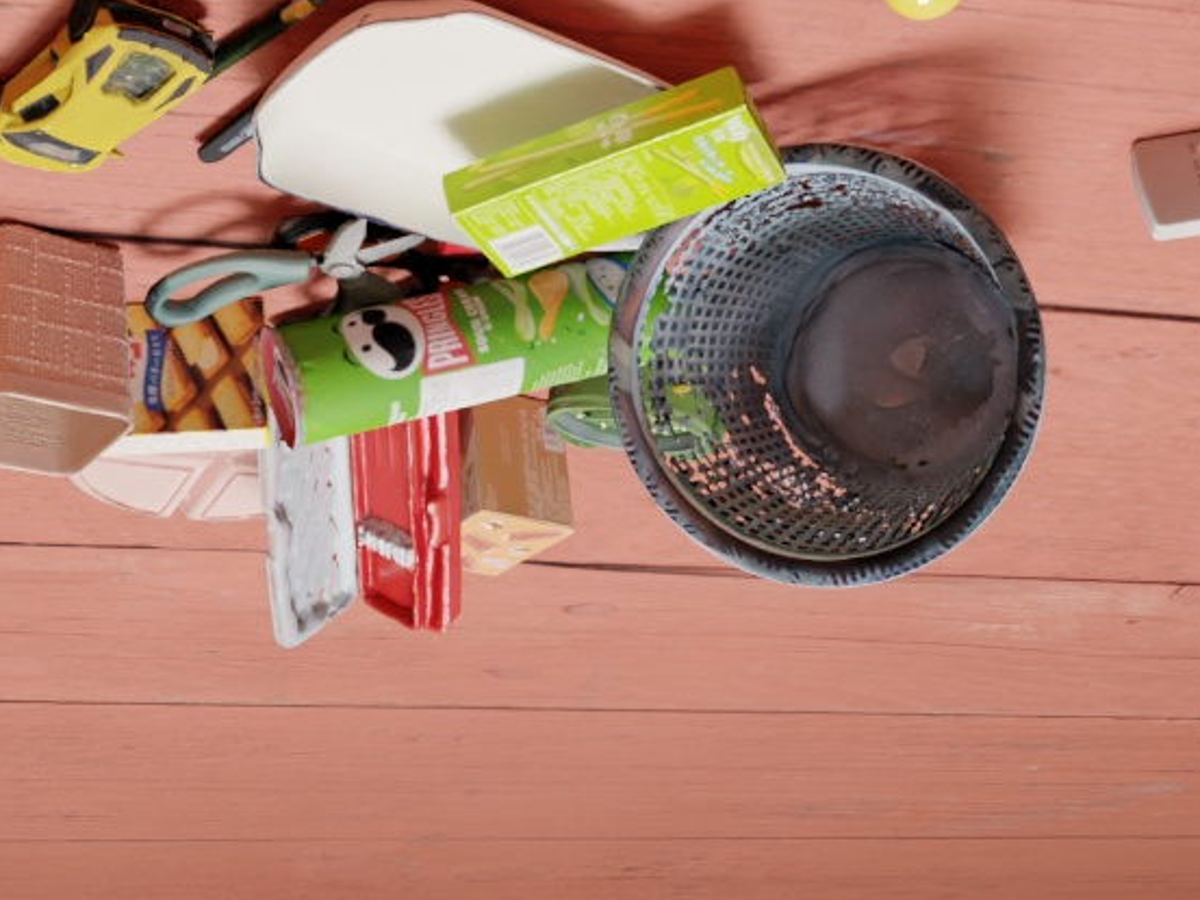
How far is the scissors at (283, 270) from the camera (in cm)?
111.2
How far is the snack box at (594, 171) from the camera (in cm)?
99.8
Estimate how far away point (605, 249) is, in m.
1.103
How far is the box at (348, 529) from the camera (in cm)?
126.7
